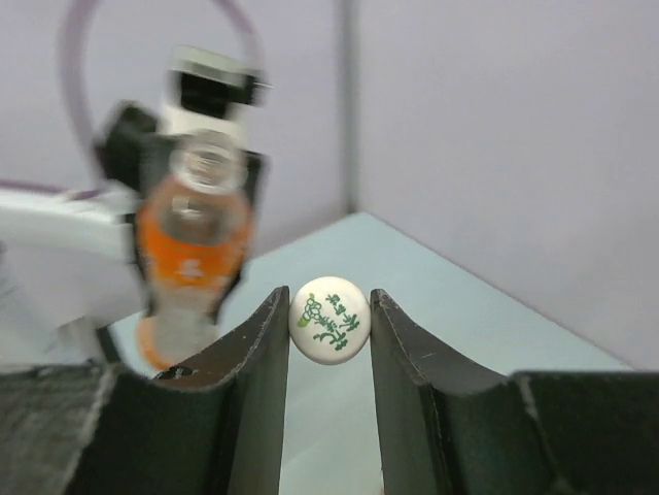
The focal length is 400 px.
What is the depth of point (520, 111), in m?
0.686
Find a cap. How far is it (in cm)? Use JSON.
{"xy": [331, 309], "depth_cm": 14.0}
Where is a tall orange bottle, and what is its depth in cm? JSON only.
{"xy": [196, 227], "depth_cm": 19.5}
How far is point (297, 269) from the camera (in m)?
0.953
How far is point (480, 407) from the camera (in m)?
0.043
